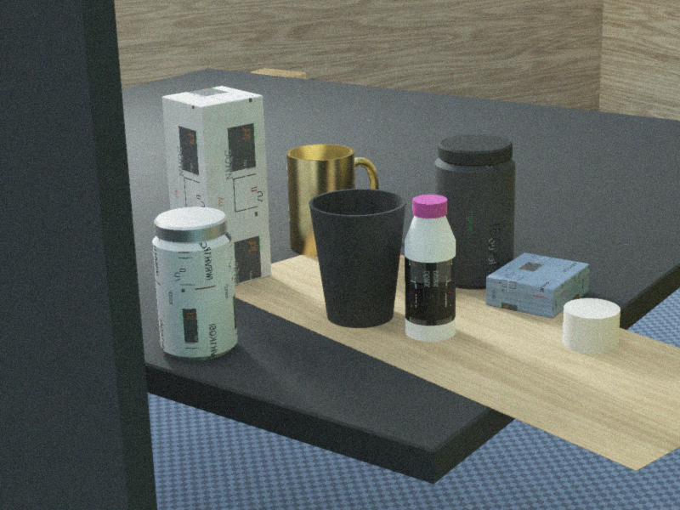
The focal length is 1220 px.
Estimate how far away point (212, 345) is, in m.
1.06
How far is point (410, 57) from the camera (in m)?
4.95
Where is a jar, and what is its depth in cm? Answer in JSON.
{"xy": [195, 283], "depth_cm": 103.8}
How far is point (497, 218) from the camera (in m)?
1.19
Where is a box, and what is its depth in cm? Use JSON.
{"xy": [222, 167], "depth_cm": 119.6}
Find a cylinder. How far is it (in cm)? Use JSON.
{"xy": [591, 325], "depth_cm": 104.9}
